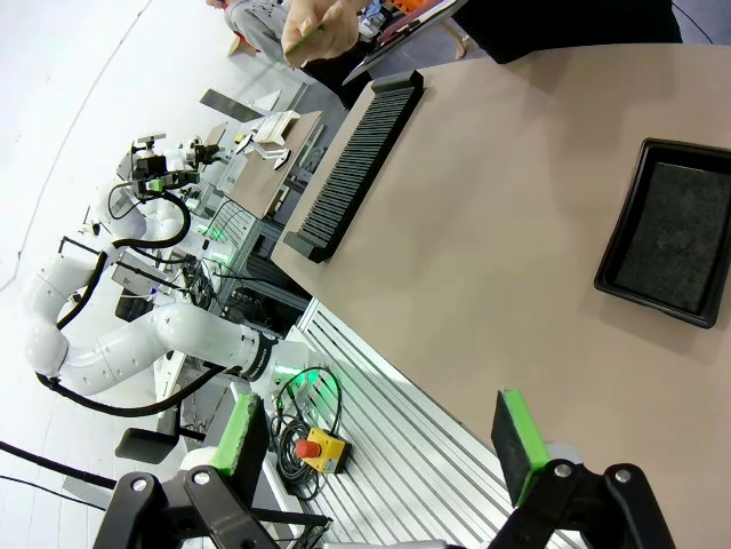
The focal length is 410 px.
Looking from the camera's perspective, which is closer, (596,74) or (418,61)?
(596,74)

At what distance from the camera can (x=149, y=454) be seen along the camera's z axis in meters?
2.238

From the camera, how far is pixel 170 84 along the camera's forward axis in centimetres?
390.8

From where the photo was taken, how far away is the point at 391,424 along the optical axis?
2.475ft

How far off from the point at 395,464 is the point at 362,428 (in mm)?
130

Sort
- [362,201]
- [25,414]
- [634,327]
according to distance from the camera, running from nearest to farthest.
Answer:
[634,327] → [362,201] → [25,414]

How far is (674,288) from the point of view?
315 mm

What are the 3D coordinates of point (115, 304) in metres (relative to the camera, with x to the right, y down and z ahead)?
(-2.927, 0.260, 4.187)

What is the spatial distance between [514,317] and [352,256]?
400mm

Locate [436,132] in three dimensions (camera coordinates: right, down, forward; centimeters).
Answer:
(13.6, -28.9, 74.7)

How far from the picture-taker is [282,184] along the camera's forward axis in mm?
1865

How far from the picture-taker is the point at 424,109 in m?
0.818

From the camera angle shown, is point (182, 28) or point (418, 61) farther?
point (182, 28)

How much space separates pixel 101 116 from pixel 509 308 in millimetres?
4888

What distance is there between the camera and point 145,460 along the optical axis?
225.9cm

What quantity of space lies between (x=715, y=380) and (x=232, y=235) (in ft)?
7.159

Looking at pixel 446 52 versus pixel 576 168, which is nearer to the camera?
pixel 576 168

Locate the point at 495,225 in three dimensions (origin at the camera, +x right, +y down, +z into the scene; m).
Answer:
(0.179, -0.079, 0.548)

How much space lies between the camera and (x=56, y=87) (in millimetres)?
3305

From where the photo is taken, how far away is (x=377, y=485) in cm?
71.4

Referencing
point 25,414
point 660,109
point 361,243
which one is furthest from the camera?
point 25,414

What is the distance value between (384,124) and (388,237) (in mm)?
314

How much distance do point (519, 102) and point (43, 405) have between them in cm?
397.0
